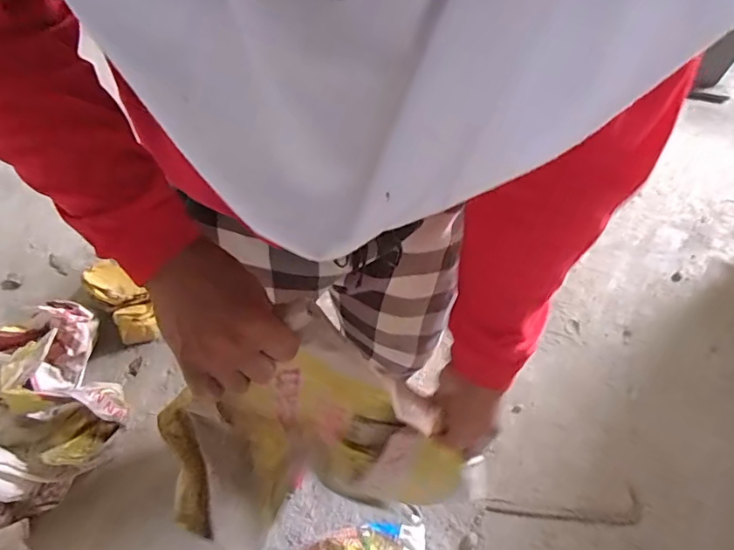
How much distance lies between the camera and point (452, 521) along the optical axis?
3.395 feet

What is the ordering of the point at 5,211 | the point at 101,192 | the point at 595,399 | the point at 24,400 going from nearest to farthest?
1. the point at 101,192
2. the point at 24,400
3. the point at 595,399
4. the point at 5,211

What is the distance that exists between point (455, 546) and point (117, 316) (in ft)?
2.968

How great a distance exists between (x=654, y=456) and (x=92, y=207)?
128.0 cm

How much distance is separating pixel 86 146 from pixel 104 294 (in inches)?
35.74

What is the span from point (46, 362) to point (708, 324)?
165.0 centimetres

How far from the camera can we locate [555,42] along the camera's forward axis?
191mm

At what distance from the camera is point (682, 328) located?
135.5cm

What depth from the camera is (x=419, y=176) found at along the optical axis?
229mm

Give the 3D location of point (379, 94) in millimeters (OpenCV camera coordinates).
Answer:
(4, -80, 228)

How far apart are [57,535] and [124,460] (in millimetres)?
192

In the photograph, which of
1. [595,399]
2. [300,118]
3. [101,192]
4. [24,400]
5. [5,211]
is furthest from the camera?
[5,211]

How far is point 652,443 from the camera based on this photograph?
119.1 cm

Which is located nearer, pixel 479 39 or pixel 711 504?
pixel 479 39

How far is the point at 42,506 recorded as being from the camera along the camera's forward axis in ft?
3.094

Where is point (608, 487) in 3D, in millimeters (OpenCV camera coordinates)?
(527, 474, 1124)

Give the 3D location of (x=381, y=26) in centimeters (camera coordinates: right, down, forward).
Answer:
(0.4, -10.3, 21.6)

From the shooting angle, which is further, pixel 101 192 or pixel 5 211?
pixel 5 211

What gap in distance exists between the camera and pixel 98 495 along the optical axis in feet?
3.305

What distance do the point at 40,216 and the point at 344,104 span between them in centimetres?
147.3

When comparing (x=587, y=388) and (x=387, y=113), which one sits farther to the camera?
(x=587, y=388)

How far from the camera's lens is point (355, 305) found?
0.667 m

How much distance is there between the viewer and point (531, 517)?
1053mm
